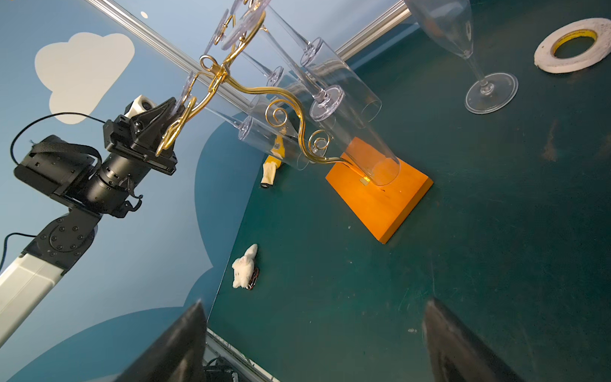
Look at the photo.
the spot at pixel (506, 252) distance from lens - 28.6 cm.
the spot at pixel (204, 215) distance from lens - 86.9 cm.
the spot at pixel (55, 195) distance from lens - 36.9 cm.
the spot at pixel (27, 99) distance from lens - 62.7 cm.
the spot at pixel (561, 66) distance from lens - 29.8 cm.
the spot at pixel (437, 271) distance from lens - 33.6 cm.
